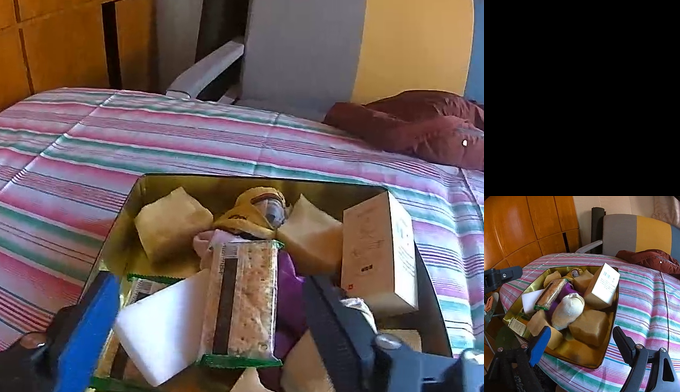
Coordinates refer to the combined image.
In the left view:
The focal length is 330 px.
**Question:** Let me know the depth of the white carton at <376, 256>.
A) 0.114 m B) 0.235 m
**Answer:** B) 0.235 m

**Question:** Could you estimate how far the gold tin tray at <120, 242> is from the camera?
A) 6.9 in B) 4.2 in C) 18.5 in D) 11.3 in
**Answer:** D) 11.3 in

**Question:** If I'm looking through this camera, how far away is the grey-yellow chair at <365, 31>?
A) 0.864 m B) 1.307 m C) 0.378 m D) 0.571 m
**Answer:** A) 0.864 m

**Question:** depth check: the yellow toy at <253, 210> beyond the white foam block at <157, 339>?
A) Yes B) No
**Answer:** A) Yes

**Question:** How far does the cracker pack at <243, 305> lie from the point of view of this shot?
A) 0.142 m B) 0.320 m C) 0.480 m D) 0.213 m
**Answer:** D) 0.213 m

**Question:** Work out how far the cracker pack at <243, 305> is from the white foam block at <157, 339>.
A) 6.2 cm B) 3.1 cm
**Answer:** A) 6.2 cm

